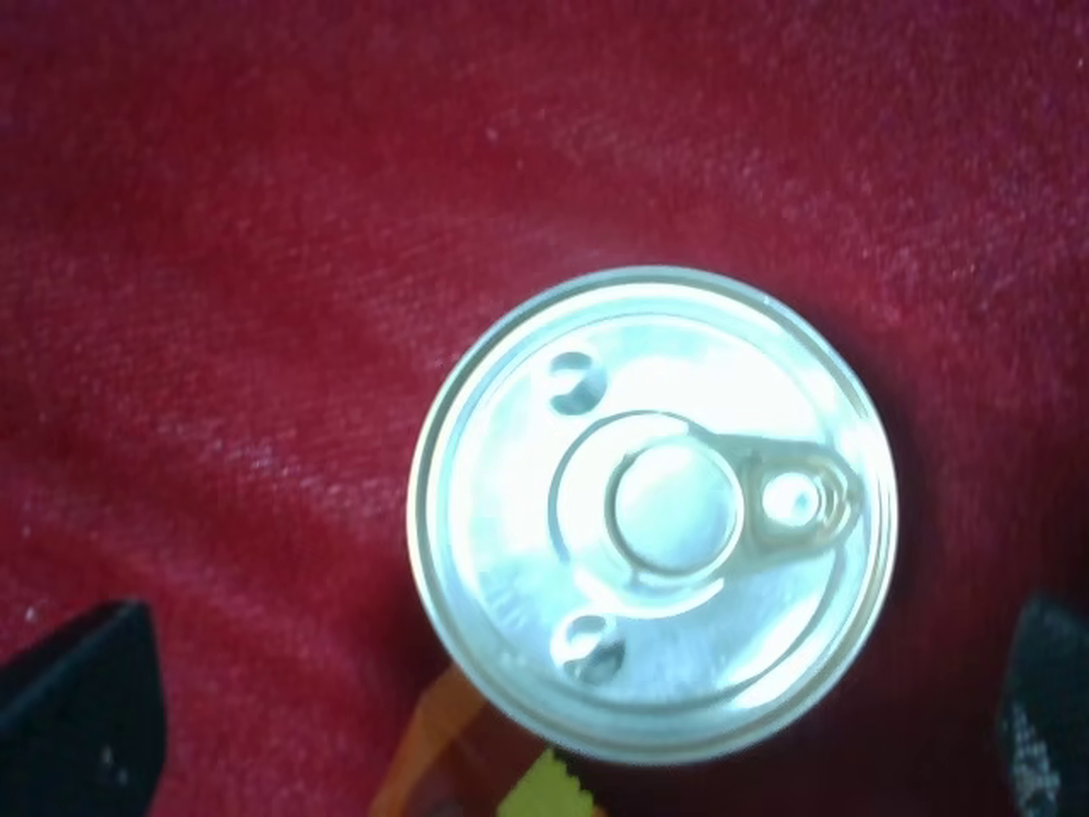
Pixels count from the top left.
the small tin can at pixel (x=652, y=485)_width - 6.7 centimetres
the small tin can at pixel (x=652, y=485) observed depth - 14.3 centimetres
